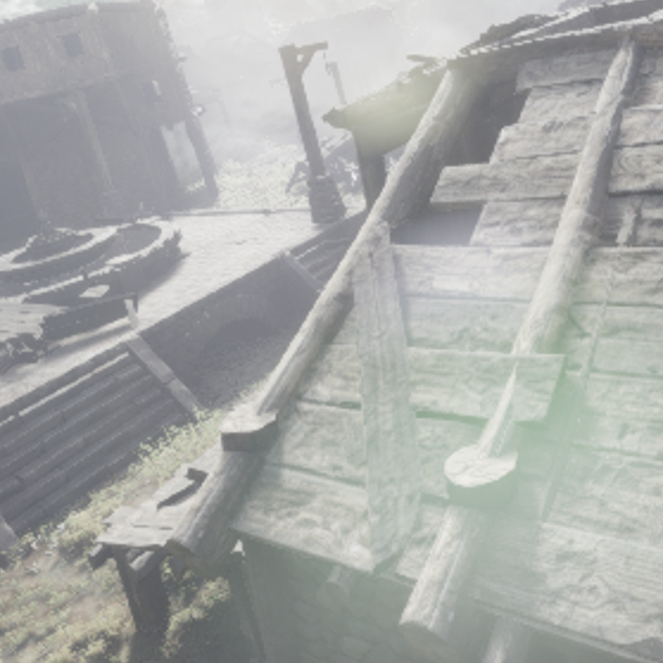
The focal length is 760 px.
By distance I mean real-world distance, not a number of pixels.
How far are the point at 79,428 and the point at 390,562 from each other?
9826mm

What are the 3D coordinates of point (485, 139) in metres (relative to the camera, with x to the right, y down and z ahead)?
(2.06, -2.58, 9.69)

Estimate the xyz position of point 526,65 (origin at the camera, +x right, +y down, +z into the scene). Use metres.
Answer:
(2.40, -3.27, 8.73)

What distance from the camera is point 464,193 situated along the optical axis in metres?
8.05

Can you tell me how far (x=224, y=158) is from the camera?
52389 millimetres

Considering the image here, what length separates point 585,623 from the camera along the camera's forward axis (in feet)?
16.0

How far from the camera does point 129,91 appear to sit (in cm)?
3405

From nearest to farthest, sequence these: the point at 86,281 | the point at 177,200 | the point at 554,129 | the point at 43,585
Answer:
1. the point at 554,129
2. the point at 43,585
3. the point at 86,281
4. the point at 177,200

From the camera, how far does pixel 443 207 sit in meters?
8.22

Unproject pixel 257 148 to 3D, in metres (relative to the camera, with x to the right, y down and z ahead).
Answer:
(-5.27, -13.51, 54.79)

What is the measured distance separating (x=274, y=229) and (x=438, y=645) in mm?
16875

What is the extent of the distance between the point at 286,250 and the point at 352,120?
7.57 meters

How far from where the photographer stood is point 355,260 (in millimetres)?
8228

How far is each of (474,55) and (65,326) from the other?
1101 centimetres

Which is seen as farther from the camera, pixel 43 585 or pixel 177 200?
pixel 177 200

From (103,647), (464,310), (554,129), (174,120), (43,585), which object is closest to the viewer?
(464,310)

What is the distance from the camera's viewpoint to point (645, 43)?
25.1ft

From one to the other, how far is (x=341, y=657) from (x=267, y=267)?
1142 cm

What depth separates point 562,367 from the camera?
588 centimetres

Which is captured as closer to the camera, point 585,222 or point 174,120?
point 585,222

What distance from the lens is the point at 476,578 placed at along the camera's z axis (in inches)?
214

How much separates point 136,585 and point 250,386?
630cm
